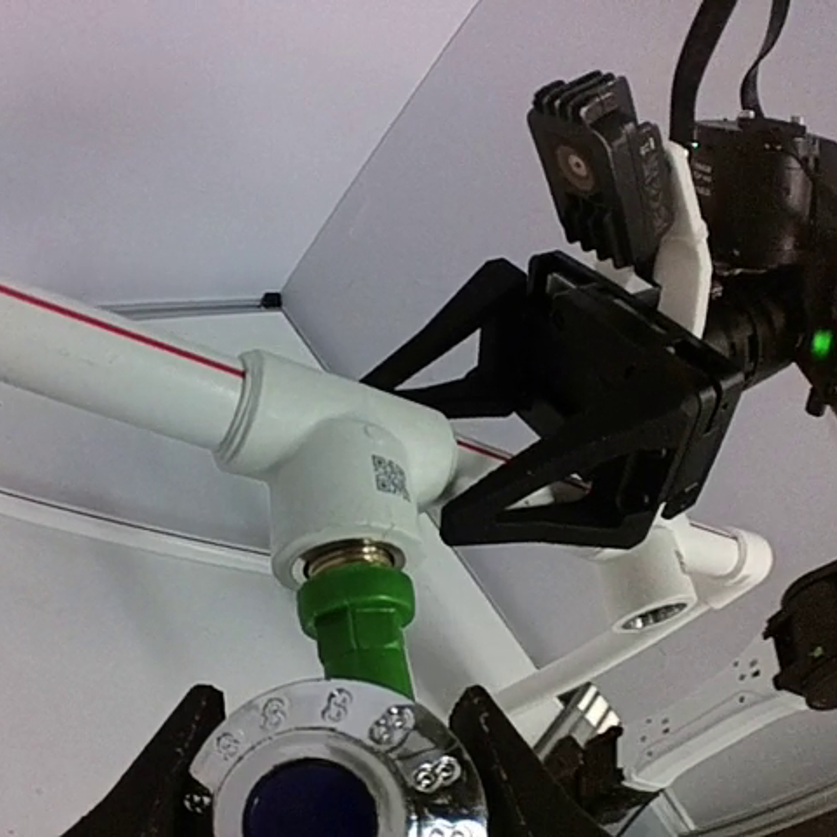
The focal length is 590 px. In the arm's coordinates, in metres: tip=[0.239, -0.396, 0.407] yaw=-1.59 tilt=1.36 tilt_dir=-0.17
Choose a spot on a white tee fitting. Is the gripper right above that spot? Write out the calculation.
White tee fitting: pixel (353, 461)
Where the gripper would land: (30, 831)
Offset right in the picture: about 0.001 m
Offset up in the picture: about 0.059 m
Picture right, in the arm's axes = (cos(yaw), sin(yaw)) = (cos(-1.59), sin(-1.59)) = (-0.019, -1.000)
Picture up, in the arm's axes = (-sin(yaw), cos(yaw)) = (1.000, -0.019)
Move = offset right * picture right + offset up * picture up = 0.001 * (-0.019, -1.000) + 0.059 * (1.000, -0.019) = (0.059, -0.002) m
Goal = tip + move = (0.239, -0.396) + (0.059, -0.002) = (0.298, -0.398) m
Length of the move = sqrt(0.059^2 + (-0.002)^2) = 0.059 m
Lined up (within 0.02 m)? 0.059 >= 0.02, so no
